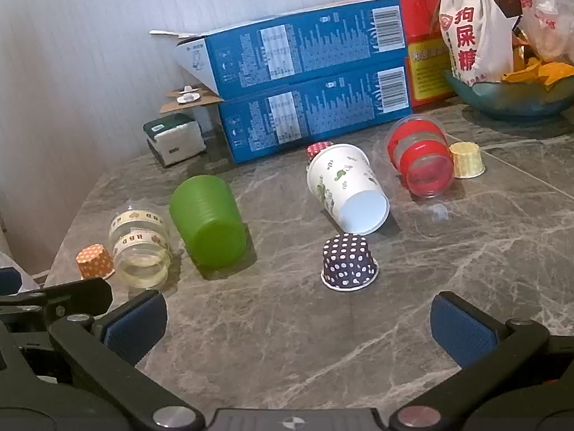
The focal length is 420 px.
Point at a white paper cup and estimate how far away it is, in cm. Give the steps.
Location: (343, 179)
Edge pixels: (320, 151), (381, 225)
Span in the image = sqrt((381 - 320)^2 + (225 - 151)^2) = 96 px
Physical span ≈ 9.8 cm
Distance = focal length * physical span / span in the image = 420 * 9.8 / 96 = 42.9 cm
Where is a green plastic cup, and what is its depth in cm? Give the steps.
Location: (203, 207)
Edge pixels: (180, 234), (237, 209)
Span in the image = sqrt((237 - 180)^2 + (234 - 209)^2) = 62 px
Physical span ≈ 6.1 cm
Distance = focal length * physical span / span in the image = 420 * 6.1 / 62 = 41.3 cm
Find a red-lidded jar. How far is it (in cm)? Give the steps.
Location: (417, 144)
Edge pixels: (396, 169), (448, 143)
Span in the image = sqrt((448 - 396)^2 + (169 - 143)^2) = 58 px
Physical span ≈ 6.3 cm
Distance = focal length * physical span / span in the image = 420 * 6.3 / 58 = 45.6 cm
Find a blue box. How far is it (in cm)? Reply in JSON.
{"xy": [277, 119], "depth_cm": 63.2}
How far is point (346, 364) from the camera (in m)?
0.267
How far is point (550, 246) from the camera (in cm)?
31.3
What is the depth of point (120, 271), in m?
0.376
